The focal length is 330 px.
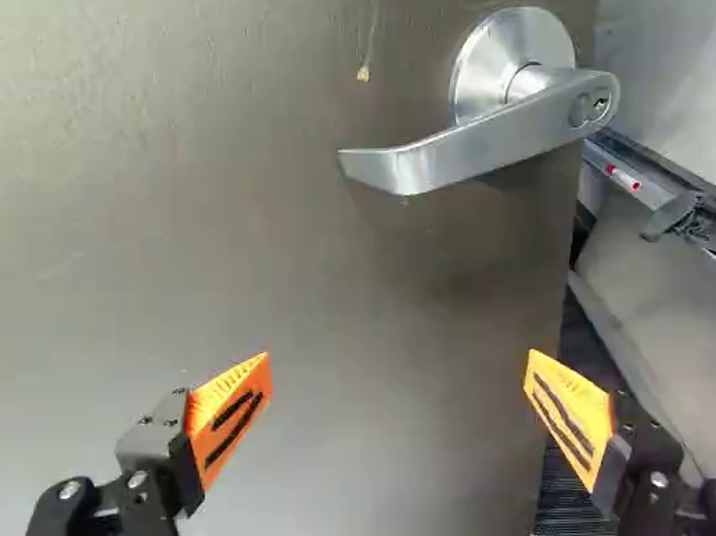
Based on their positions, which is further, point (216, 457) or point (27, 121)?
point (27, 121)

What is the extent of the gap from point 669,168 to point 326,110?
30.82 inches

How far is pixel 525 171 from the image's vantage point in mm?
283

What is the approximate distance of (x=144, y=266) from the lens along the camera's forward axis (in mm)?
242

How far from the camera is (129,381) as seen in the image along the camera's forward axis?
10.69 inches

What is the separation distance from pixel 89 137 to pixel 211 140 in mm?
64

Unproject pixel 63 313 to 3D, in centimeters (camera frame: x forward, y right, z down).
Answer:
(24.1, -19.9, 3.2)

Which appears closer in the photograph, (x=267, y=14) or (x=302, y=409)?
(x=267, y=14)

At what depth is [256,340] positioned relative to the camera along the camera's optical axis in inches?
11.28

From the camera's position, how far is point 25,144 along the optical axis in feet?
0.660

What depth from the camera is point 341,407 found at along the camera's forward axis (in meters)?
0.342

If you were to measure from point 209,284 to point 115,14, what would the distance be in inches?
6.44

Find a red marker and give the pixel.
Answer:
(623, 176)

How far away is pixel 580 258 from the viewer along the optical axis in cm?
118.5

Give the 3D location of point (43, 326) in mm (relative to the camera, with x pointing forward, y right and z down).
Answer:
(240, -212, 40)

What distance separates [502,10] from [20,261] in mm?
358

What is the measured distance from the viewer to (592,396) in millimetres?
122

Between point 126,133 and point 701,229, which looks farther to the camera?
point 701,229
